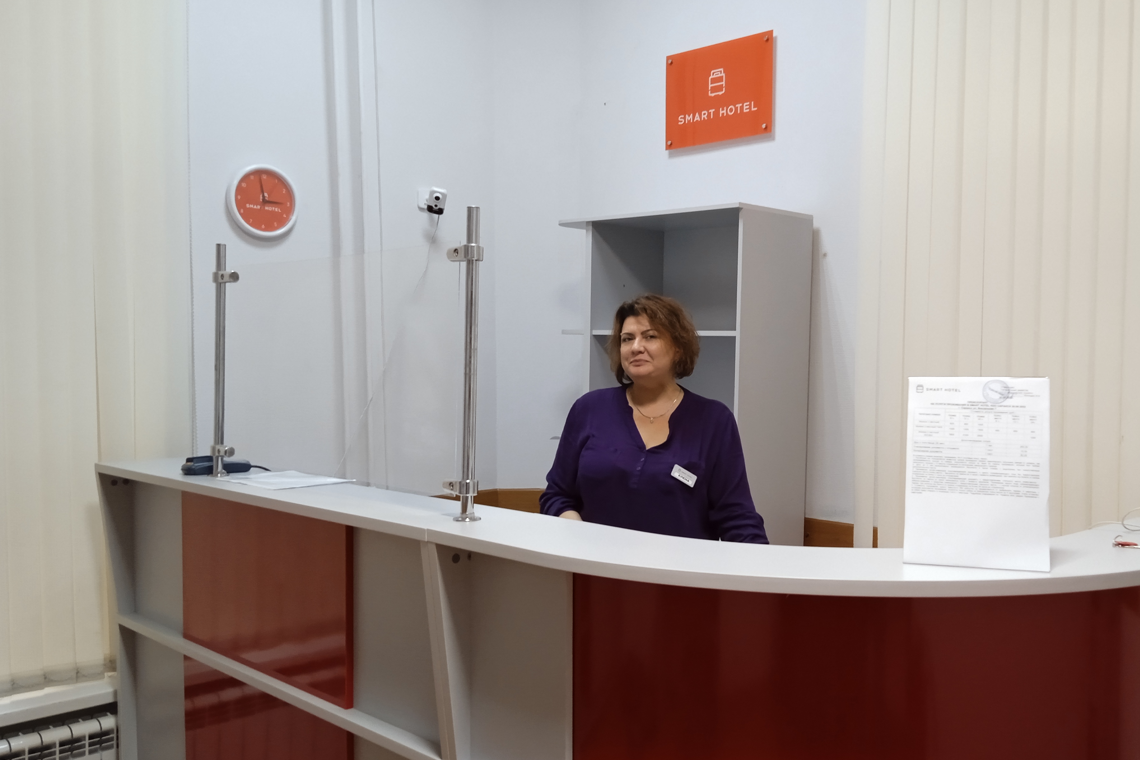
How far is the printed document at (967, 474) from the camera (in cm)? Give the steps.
Opposite edges: (975, 377), (975, 567)
Actual size ≈ 29.5 cm
Apparent size = 567 - 377 = 190 px
Focal length ≈ 1070 px
Depth = focal length * actual size / apparent size = 1070 * 29.5 / 190 = 166.1 cm
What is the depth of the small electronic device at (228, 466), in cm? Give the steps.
Opposite edges: (181, 469), (257, 465)
Actual size ≈ 19.8 cm
Apparent size = sqrt((257 - 181)^2 + (469 - 465)^2) = 76 px
Depth = focal length * actual size / apparent size = 1070 * 19.8 / 76 = 278.8 cm
